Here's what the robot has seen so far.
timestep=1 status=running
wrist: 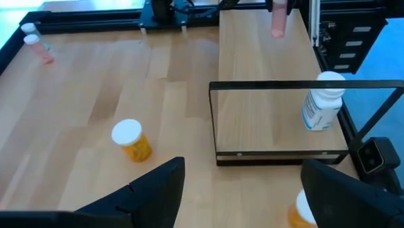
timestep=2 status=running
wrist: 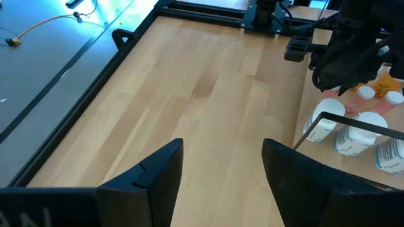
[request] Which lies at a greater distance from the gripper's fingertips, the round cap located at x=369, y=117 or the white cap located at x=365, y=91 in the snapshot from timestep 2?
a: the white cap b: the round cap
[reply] a
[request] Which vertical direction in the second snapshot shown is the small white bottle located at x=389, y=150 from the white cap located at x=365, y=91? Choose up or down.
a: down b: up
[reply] a
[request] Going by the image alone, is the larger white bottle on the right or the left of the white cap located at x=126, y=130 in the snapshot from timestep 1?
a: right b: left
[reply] a
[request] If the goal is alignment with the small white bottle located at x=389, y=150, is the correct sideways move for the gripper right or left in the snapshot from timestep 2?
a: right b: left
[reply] a
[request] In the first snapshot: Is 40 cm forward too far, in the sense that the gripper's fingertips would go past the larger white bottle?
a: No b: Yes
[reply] b
